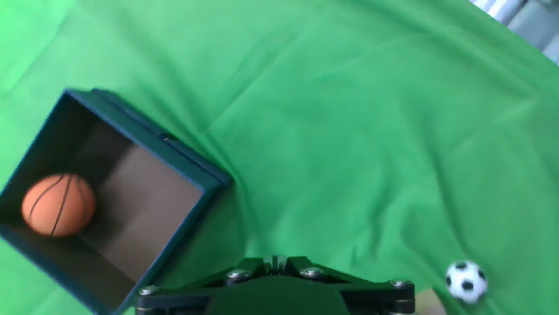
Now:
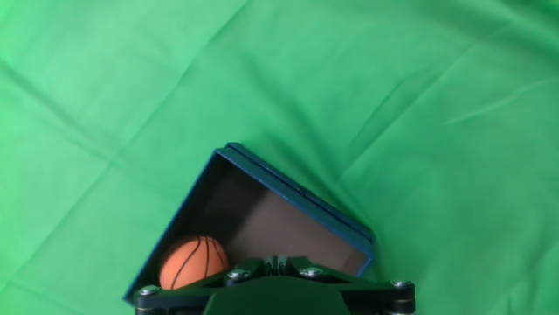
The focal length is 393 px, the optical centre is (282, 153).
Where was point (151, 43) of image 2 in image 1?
out of view
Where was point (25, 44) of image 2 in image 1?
out of view
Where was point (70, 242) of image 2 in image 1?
out of view
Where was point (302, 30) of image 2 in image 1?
out of view
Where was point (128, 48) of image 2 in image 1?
out of view
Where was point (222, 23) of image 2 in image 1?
out of view
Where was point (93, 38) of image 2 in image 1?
out of view
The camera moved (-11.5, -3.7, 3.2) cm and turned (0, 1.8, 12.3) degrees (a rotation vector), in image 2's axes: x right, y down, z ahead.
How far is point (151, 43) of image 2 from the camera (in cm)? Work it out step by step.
Same point in image 1: out of view, so can't triangulate
Estimated depth ≈ 38.9 cm
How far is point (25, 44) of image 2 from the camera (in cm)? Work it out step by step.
Same point in image 1: out of view, so can't triangulate
Estimated depth ≈ 40.5 cm
